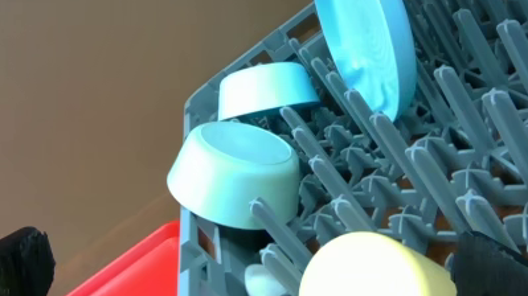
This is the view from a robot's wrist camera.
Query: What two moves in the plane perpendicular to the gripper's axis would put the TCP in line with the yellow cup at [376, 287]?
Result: Right 0.055 m, down 0.082 m.
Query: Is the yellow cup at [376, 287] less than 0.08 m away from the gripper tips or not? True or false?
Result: False.
